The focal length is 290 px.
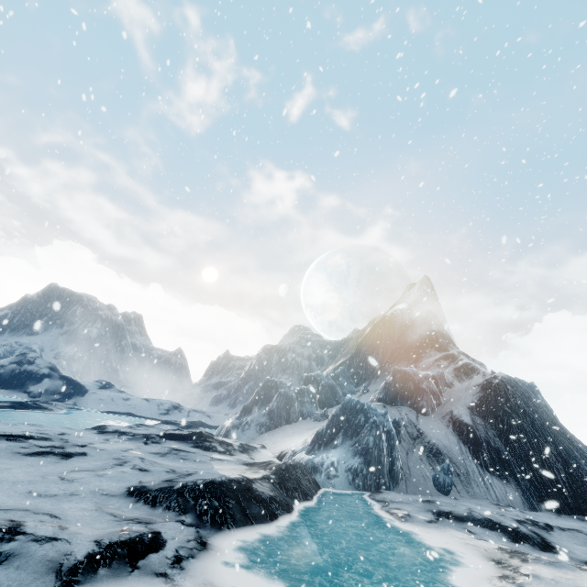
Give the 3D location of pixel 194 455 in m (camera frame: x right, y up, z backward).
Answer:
(-6.20, -10.18, -18.45)

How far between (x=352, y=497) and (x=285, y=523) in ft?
27.0

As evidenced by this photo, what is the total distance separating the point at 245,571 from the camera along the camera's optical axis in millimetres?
7340

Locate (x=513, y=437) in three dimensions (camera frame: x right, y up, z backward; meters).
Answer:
(17.80, -11.63, -23.78)

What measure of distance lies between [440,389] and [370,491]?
16761mm

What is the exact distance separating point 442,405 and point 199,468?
76.5ft

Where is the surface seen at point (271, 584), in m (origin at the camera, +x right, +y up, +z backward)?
(-0.54, -6.95, -7.01)

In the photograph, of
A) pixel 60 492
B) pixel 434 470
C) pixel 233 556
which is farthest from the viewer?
pixel 434 470

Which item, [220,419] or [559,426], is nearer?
[559,426]

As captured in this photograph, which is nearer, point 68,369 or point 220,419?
point 220,419

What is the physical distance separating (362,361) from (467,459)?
2479 centimetres

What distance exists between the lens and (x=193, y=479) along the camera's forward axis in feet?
38.2

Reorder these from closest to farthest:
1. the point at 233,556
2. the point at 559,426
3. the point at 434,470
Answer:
the point at 233,556, the point at 434,470, the point at 559,426

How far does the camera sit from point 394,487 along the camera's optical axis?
1966 cm

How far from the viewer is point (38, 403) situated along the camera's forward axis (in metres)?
35.2

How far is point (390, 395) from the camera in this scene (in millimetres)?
29688

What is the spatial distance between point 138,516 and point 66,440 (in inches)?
386

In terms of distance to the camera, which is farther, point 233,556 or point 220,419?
point 220,419

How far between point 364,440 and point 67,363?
87.2 m

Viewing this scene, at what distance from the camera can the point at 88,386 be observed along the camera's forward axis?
49750 millimetres

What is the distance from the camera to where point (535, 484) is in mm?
20953

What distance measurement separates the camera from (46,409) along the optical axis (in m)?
31.7

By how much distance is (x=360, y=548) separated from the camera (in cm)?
1041
